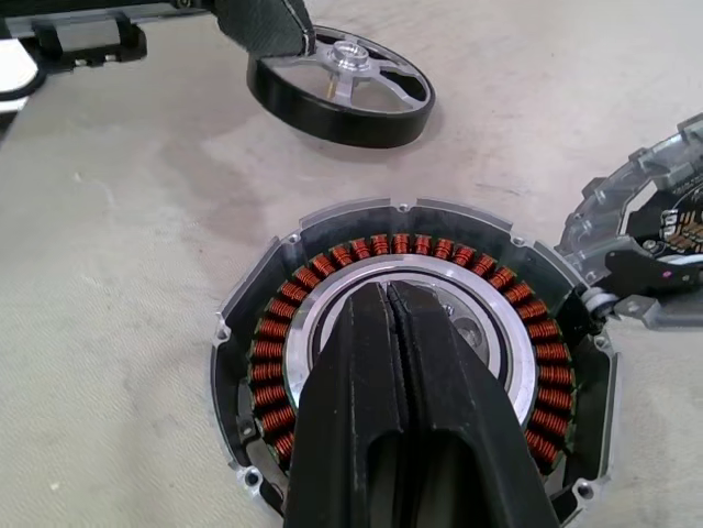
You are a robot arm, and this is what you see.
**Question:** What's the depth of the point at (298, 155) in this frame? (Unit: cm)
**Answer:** 18.2 cm

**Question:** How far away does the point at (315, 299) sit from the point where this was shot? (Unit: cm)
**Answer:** 12.0 cm

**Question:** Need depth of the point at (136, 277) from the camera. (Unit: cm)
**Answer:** 14.2 cm

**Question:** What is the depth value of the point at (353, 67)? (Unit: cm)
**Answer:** 18.2 cm

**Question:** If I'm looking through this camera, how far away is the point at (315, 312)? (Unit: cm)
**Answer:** 11.8 cm

